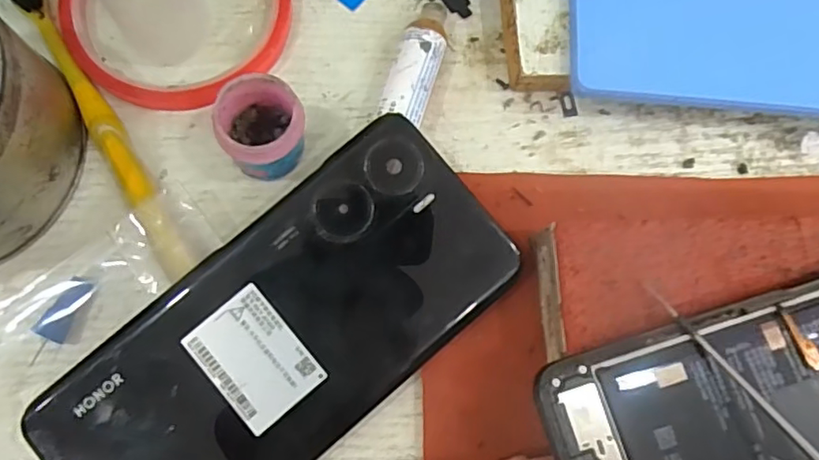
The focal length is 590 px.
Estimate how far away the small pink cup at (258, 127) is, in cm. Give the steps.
Edges: (259, 74), (259, 180)
Real size ≈ 3.8 cm
Size in the image = 180 − 74 = 106 px
Distance = focal length × real size ÷ size in the image = 590 × 3.8 ÷ 106 = 21.2 cm
